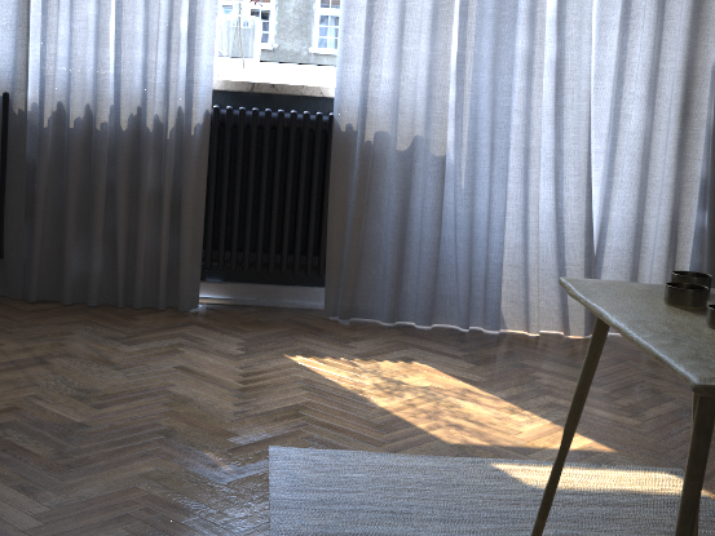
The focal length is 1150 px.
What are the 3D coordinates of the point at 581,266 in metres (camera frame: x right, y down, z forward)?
(0.80, -0.01, 4.16)

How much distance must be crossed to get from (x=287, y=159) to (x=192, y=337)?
2.52 feet

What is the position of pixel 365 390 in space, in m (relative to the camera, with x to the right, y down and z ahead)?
(0.02, 0.35, 3.30)

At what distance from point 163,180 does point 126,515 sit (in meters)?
1.91

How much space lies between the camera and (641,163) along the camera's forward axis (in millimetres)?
4175

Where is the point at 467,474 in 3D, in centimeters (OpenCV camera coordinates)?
(25, 47, 267)

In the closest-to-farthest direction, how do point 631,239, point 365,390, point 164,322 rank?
point 365,390 < point 164,322 < point 631,239

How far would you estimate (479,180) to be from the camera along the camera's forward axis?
13.5 ft

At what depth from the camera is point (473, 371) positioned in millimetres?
3609

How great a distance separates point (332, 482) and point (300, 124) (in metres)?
1.86

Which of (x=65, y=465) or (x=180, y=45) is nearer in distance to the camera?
(x=65, y=465)

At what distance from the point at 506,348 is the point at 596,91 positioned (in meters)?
0.98

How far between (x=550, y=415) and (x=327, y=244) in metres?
1.25

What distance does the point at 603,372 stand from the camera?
372 cm

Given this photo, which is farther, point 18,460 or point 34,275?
point 34,275

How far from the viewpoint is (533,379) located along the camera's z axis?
357 centimetres

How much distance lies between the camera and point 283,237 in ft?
13.6

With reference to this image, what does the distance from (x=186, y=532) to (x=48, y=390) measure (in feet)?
3.22

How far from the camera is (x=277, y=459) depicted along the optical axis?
8.75 feet

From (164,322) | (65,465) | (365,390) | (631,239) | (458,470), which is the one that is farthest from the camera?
(631,239)

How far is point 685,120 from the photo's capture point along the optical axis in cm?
414

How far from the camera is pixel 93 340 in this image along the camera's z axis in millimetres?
3616

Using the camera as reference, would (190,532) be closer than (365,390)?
Yes
